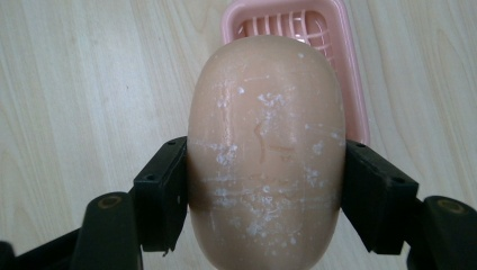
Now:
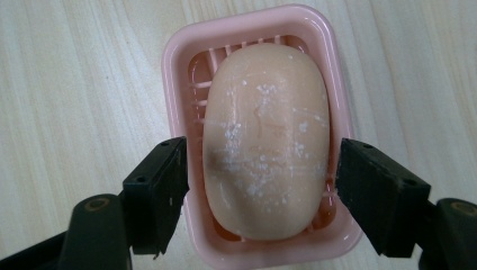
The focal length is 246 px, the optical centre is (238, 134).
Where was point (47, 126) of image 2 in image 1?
[105, 75]
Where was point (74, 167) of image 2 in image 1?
[127, 110]
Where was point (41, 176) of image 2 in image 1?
[97, 117]
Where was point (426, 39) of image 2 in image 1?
[405, 25]
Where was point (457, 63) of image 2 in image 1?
[425, 43]
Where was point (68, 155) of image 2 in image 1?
[122, 100]
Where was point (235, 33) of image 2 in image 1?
[274, 4]
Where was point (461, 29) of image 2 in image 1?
[428, 20]
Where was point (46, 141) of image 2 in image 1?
[104, 87]
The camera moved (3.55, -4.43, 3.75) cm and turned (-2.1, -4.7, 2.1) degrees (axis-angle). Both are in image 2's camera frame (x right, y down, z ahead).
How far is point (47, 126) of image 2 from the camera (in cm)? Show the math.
Match in image 1: (105, 75)
Lens distortion: small
Corrected for the turn = (105, 75) rotated by (2.1, 4.7, -2.1) degrees = (127, 72)
Disparity in x = 127 - 47 = 80 px
Pixels from centre = 127 - 238 = -111 px
Depth = (focal length * move right - pixels from centre * move ahead) / disparity = (246 * 3.55 - (-111) * 3.75) / 80 = (873.3 - (-416.25)) / 80 = 1289.55 / 80 = 16.1 cm
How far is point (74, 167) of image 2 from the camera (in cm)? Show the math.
Match in image 1: (127, 110)
Lens distortion: small
Corrected for the turn = (127, 110) rotated by (2.1, 4.7, -2.1) degrees = (149, 105)
Disparity in x = 149 - 74 = 75 px
Pixels from centre = 149 - 238 = -89 px
Depth = (focal length * move right - pixels from centre * move ahead) / disparity = (246 * 3.55 - (-89) * 3.75) / 75 = (873.3 - (-333.75)) / 75 = 1207.05 / 75 = 16.1 cm
